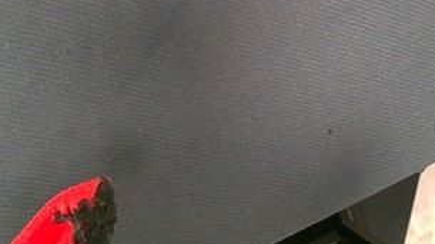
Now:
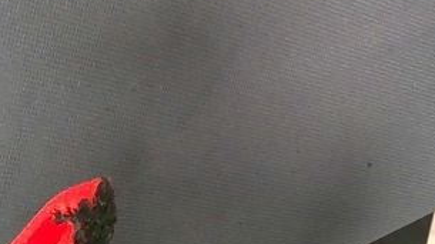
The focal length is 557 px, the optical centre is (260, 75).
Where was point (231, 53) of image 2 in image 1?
[176, 12]
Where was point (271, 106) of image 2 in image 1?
[222, 69]
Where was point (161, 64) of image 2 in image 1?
[99, 25]
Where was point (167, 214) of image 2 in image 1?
[113, 187]
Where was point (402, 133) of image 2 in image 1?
[365, 98]
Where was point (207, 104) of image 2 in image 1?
[152, 68]
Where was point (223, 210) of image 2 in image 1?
[173, 181]
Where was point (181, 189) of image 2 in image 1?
[127, 159]
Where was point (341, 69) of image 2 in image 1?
[297, 29]
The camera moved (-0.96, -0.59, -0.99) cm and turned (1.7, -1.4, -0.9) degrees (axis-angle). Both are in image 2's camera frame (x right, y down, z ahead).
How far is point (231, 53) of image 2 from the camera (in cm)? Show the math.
In image 1: (176, 12)
Lens distortion: small
With the camera's turn undone = (176, 12) rotated by (-1.7, 1.4, 0.9) degrees = (191, 28)
Disparity in x = 191 − 231 = -40 px
Pixels from centre = 191 − 260 = -69 px
Depth = (focal length × move right − pixels from centre × move ahead) ÷ disparity = (557 × (-0.96) − (-69) × (-0.99)) ÷ (-40) = (-534.72 − 68.31) ÷ (-40) = -603.03 ÷ (-40) = 15.1 cm
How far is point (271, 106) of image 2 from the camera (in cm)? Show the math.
In image 1: (222, 69)
Lens distortion: small
With the camera's turn undone = (222, 69) rotated by (-1.7, 1.4, 0.9) degrees = (236, 85)
Disparity in x = 236 − 271 = -35 px
Pixels from centre = 236 − 260 = -24 px
Depth = (focal length × move right − pixels from centre × move ahead) ÷ disparity = (557 × (-0.96) − (-24) × (-0.99)) ÷ (-35) = (-534.72 − 23.76) ÷ (-35) = -558.48 ÷ (-35) = 16.0 cm
